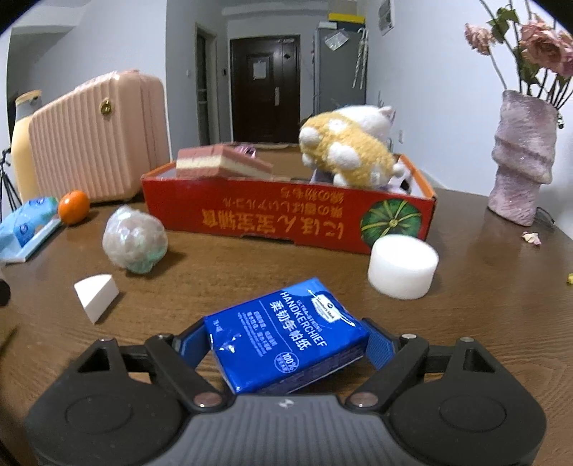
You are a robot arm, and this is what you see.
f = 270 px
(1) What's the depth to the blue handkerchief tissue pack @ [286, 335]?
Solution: That's 0.118 m.
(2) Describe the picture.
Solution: A black gripper holds a blue packet over a dark wooden table with a red open box holding a plush toy, a vase of flowers and several small items around it.
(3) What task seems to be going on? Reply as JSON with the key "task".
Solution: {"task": "gripping a small packet above a table, perhaps to move or put it away"}
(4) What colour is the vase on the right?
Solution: The vase is a dusty pinkish-mauve.
